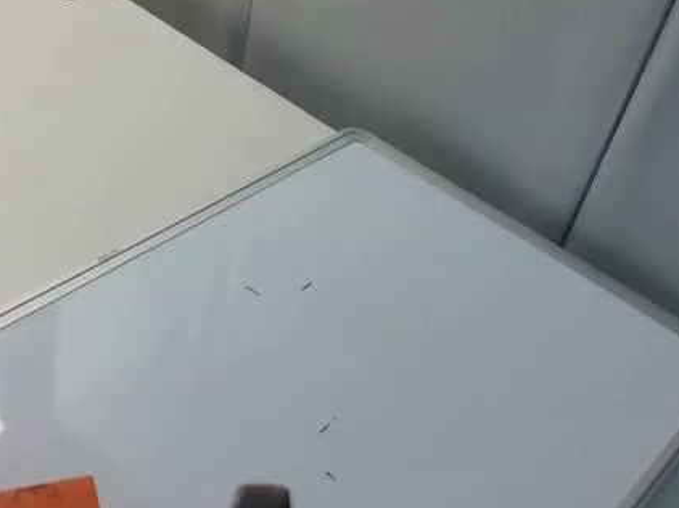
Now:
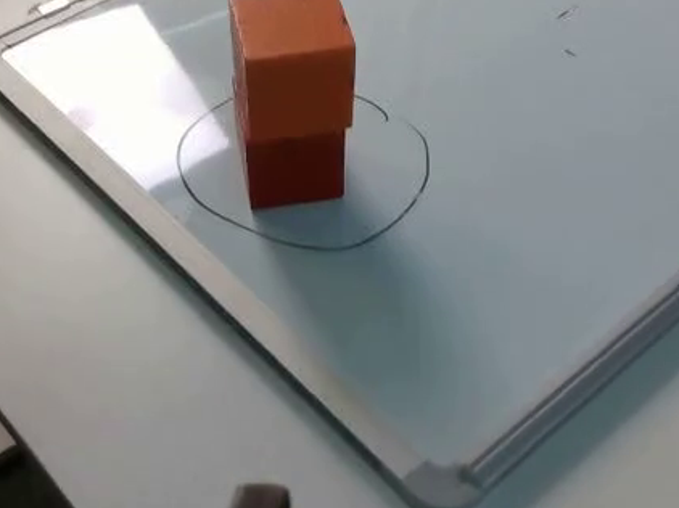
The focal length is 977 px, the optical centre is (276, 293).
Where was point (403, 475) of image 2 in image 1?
out of view
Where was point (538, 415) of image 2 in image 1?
out of view
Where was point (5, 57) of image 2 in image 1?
out of view
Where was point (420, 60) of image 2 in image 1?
[187, 484]
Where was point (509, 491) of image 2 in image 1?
out of view
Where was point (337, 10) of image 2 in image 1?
out of view
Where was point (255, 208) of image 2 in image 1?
out of view
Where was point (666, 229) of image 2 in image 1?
out of view
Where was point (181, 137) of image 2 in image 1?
out of view
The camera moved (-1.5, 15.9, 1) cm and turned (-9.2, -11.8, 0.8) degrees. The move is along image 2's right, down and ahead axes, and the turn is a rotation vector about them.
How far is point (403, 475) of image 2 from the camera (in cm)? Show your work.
Match in image 1: out of view, so can't triangulate
Depth ≈ 42.4 cm
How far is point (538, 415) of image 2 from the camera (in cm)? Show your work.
Match in image 1: out of view, so can't triangulate
Depth ≈ 44.2 cm
